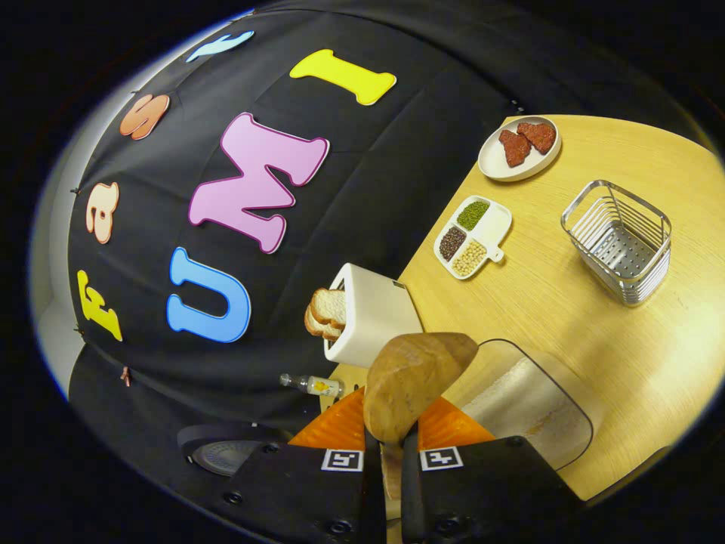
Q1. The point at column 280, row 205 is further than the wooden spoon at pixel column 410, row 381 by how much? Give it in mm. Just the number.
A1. 510

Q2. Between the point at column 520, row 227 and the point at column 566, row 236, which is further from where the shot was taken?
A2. point at column 520, row 227

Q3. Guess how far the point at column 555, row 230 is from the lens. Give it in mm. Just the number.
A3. 252

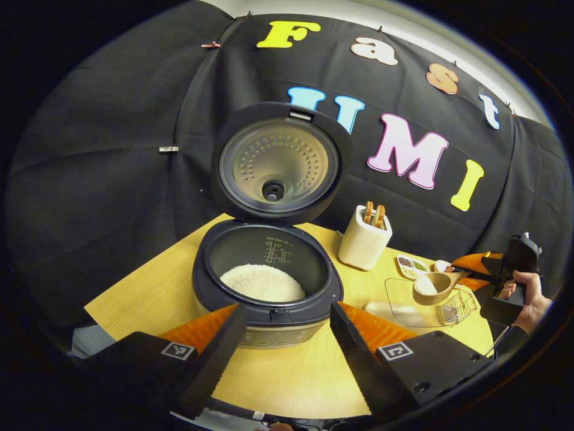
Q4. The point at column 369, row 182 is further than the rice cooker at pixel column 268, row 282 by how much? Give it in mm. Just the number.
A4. 411

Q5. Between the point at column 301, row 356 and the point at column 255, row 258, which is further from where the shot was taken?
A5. point at column 255, row 258

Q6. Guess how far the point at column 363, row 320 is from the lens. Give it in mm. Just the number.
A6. 103

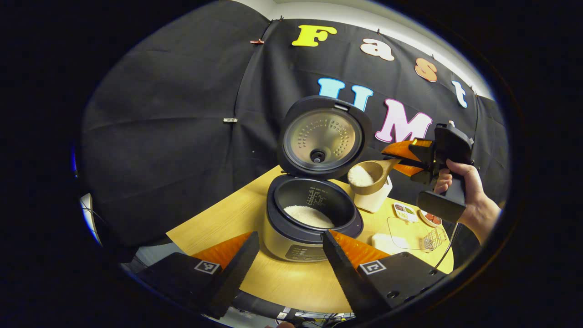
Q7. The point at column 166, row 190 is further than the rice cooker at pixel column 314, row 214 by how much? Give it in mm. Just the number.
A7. 131

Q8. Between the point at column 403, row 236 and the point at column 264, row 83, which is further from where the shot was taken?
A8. point at column 264, row 83

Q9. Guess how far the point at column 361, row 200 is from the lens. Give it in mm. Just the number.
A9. 572

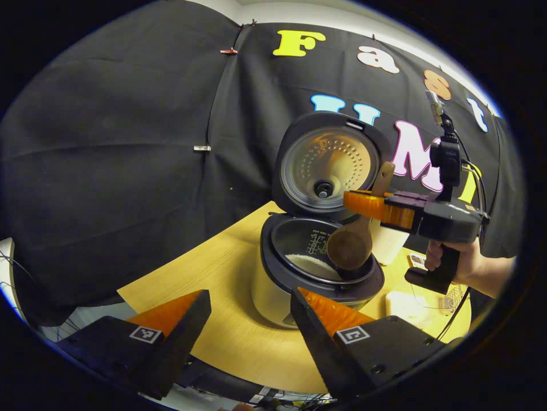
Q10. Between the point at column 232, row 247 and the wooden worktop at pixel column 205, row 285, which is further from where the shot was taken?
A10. point at column 232, row 247

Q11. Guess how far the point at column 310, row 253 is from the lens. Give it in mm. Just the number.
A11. 433

